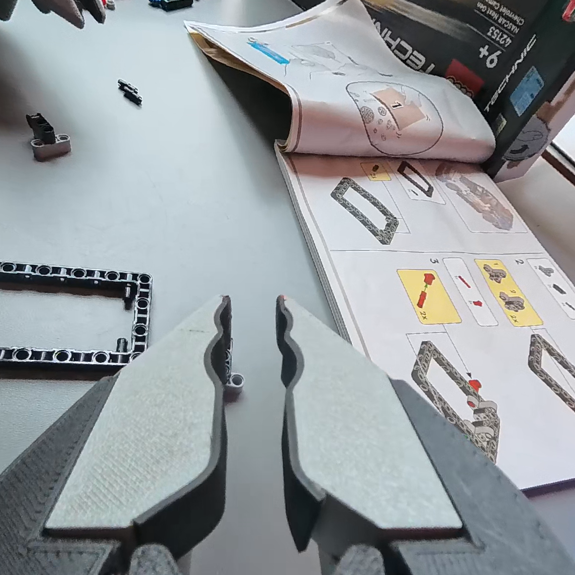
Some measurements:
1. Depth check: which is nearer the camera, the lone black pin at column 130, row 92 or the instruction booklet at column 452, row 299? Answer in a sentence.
Weighing the lone black pin at column 130, row 92 against the instruction booklet at column 452, row 299 for camera distance, the nearer is the instruction booklet.
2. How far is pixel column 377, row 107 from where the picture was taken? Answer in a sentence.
In this image, the depth of pixel column 377, row 107 is roughly 32.3 centimetres.
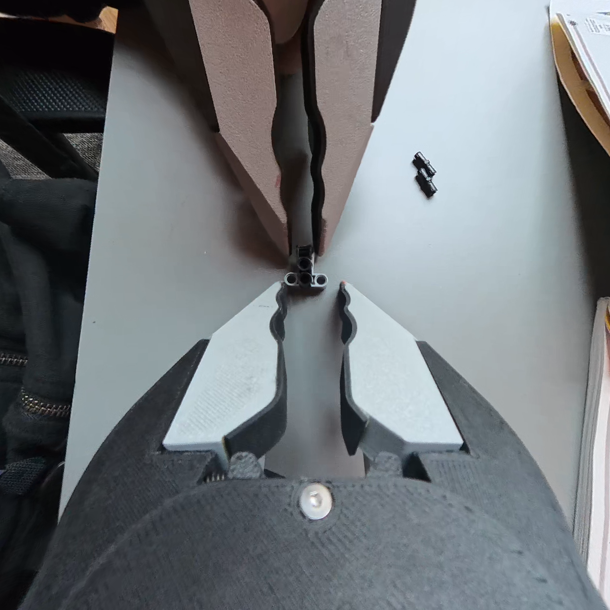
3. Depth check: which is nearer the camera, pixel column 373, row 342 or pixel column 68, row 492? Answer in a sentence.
Weighing pixel column 373, row 342 against pixel column 68, row 492 for camera distance, the nearer is pixel column 373, row 342.
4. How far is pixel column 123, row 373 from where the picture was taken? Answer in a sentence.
In this image, the depth of pixel column 123, row 373 is roughly 15.4 centimetres.
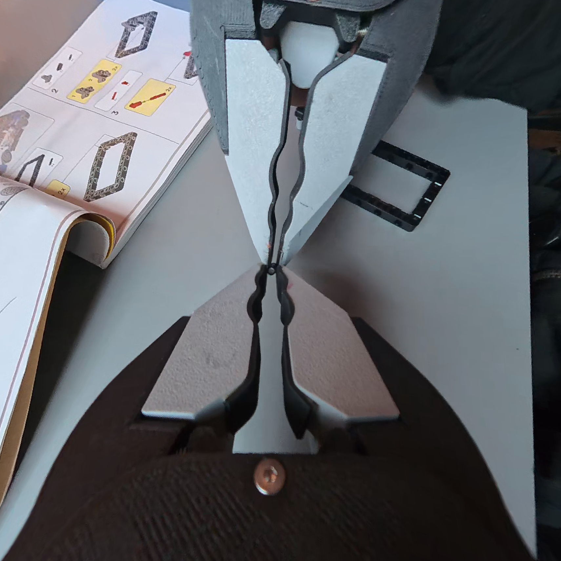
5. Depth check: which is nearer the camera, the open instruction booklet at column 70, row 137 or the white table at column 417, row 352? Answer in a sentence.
Weighing the open instruction booklet at column 70, row 137 against the white table at column 417, row 352 for camera distance, the nearer is the white table.
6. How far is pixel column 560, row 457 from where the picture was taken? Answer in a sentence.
In this image, the depth of pixel column 560, row 457 is roughly 13.5 centimetres.
